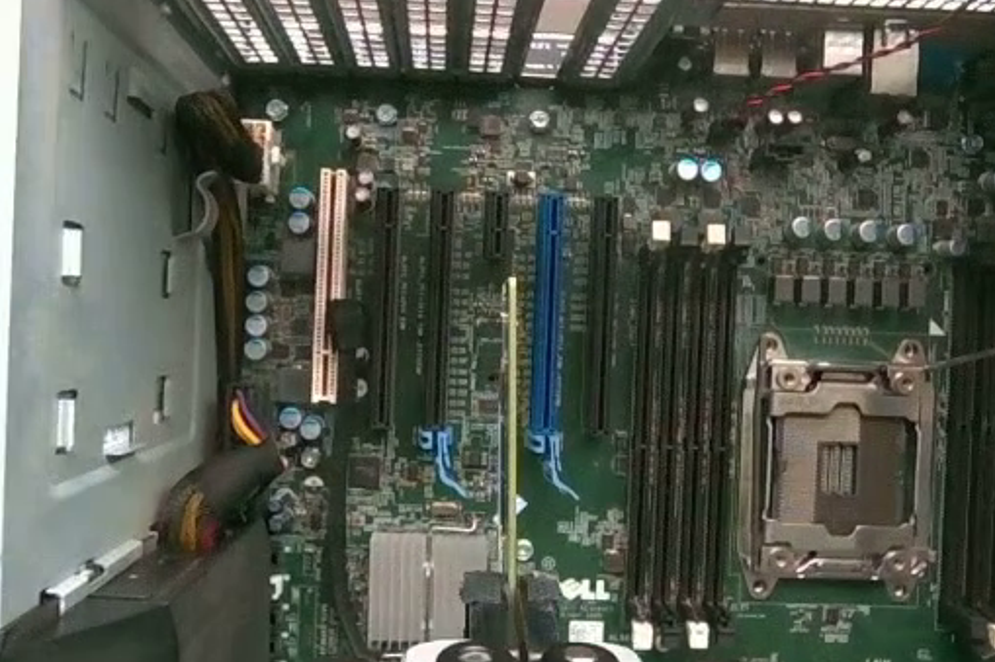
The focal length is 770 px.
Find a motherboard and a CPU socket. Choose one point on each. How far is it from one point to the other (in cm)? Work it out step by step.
Motherboard: at (610, 344), depth ≈ 29.0 cm
CPU socket: at (837, 438), depth ≈ 29.5 cm
Difference across the image ≈ 9.6 cm
Depth difference = 29.5 - 29.0 = 0.5 cm
Distance = sqrt(difference across the image^2 + depth difference^2) = sqrt(9.6^2 + 0.5^2) = 9.6 cm
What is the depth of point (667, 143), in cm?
29.7
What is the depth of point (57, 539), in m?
0.171
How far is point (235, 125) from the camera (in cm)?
22.7
